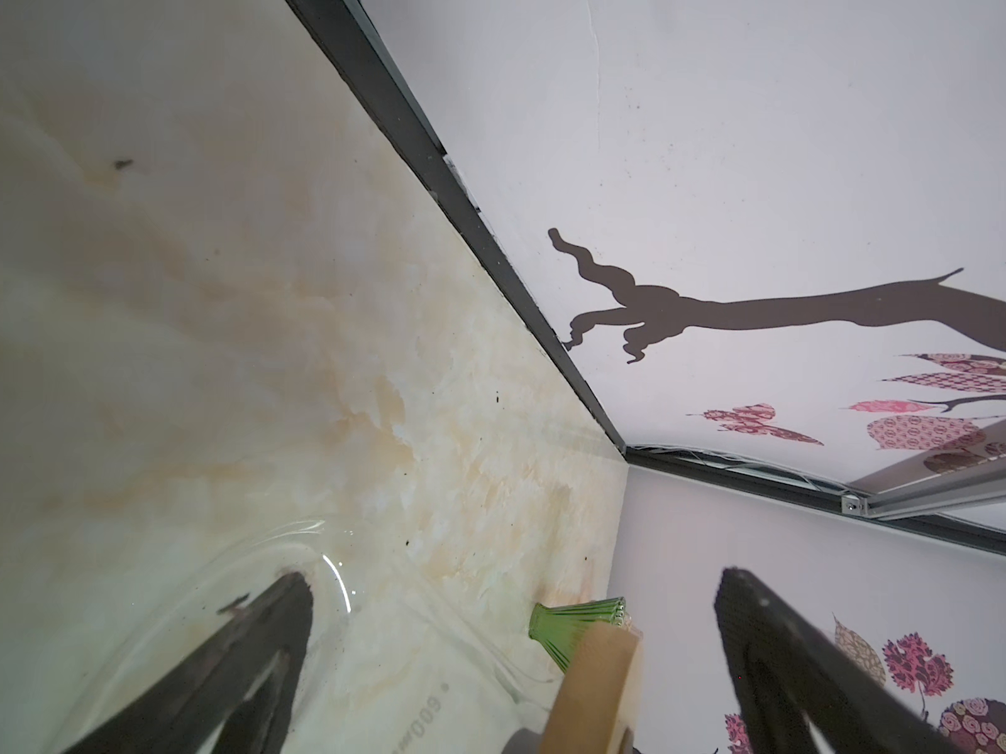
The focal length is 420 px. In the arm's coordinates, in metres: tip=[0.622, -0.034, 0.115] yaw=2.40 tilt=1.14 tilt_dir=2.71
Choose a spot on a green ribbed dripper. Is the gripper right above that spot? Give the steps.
Green ribbed dripper: at (569, 627)
Where the gripper would land: (237, 502)
Offset right in the image ≈ 0.259 m
Offset up in the image ≈ -0.238 m
Image right, in the arm's axes = (cos(yaw), sin(yaw)) = (cos(2.40), sin(2.40)) = (-0.737, 0.675)
Image up, in the arm's axes = (-sin(yaw), cos(yaw)) = (-0.675, -0.737)
Move = offset right × image right + offset up × image up = 0.259 × (-0.737, 0.675) + (-0.238) × (-0.675, -0.737) = (-0.030, 0.350) m
New position = tip + move = (0.622, -0.034) + (-0.030, 0.350) = (0.592, 0.316) m
Length of the move = √((-0.030)² + 0.350²) = 0.351 m
Lined up (within 0.02 m)? 0.351 ≥ 0.02, so no
